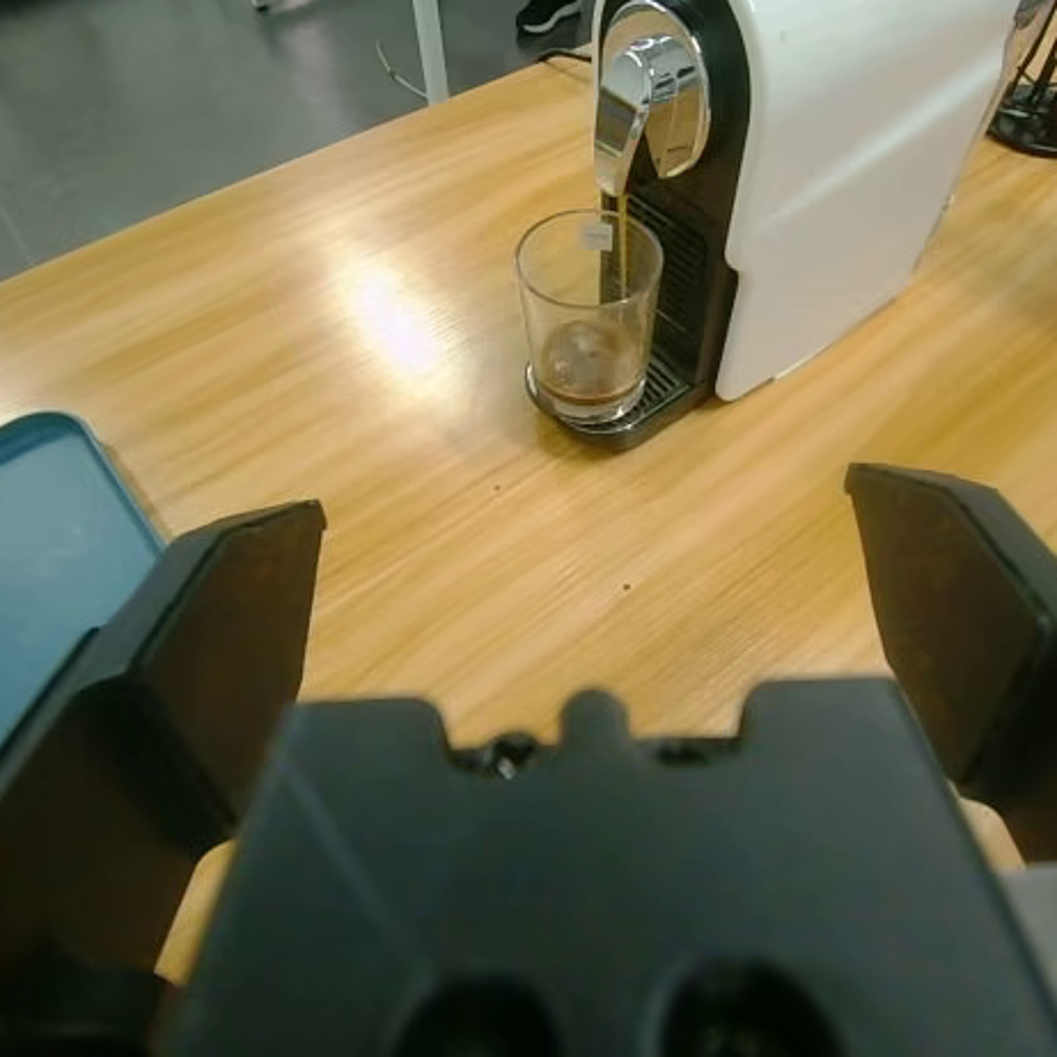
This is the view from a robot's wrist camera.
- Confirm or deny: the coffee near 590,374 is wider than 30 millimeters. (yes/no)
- Yes.
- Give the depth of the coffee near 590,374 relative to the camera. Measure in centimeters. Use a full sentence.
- Relative to the camera, the coffee near 590,374 sits at a depth of 35.2 centimeters.
